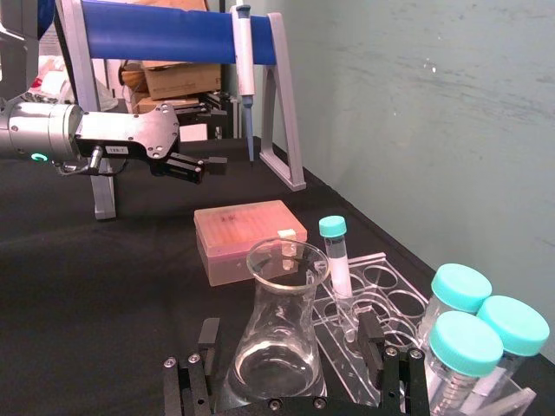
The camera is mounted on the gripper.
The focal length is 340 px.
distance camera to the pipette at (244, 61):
48.9 centimetres
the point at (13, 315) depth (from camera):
32.4 centimetres
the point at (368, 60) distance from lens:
86.3 centimetres
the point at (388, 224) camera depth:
89.8 centimetres
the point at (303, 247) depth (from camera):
19.7 centimetres
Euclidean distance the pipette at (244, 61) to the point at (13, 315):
41.1 centimetres
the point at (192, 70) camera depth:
170.1 centimetres
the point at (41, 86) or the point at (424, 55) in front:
the point at (424, 55)
